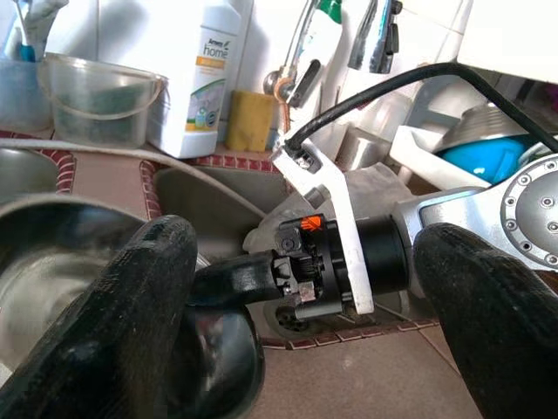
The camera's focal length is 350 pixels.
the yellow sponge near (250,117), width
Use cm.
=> About 6.6 cm across.
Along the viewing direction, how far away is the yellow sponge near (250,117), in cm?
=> 54.7 cm.
